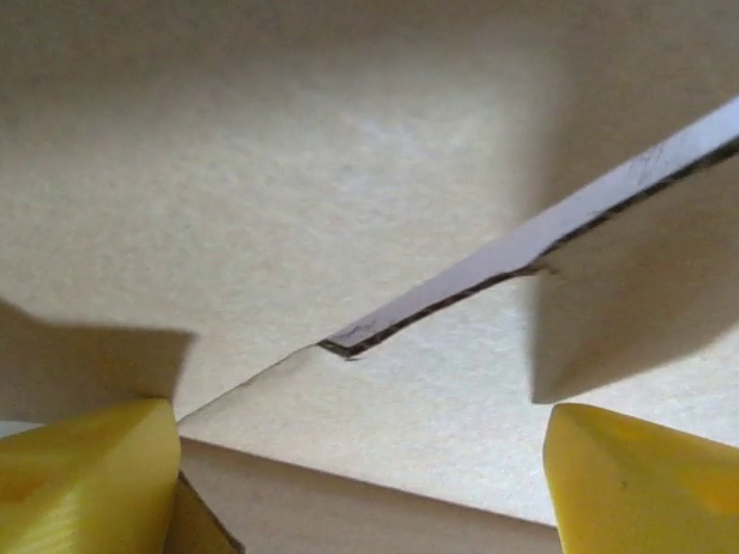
<question>what is distance of the spot at (79, 137) to the camera
(Unit: centimeters) Number only.</question>
<answer>5.6</answer>
<question>Find out if the spot at (161, 415) is farther than 20 cm from the camera
Return a boolean.</question>
<answer>False</answer>
<question>Measure how far the spot at (97, 546) and the spot at (104, 248) are from each other. (Unit: centimeters) Number only.</question>
<answer>3.8</answer>
<question>Could you estimate how far the spot at (535, 533) is from the camera? (Unit: centimeters) Number only.</question>
<answer>17.8</answer>
<question>Range to the spot at (651, 432)? (Unit: centimeters) Number only.</question>
<answer>7.9</answer>
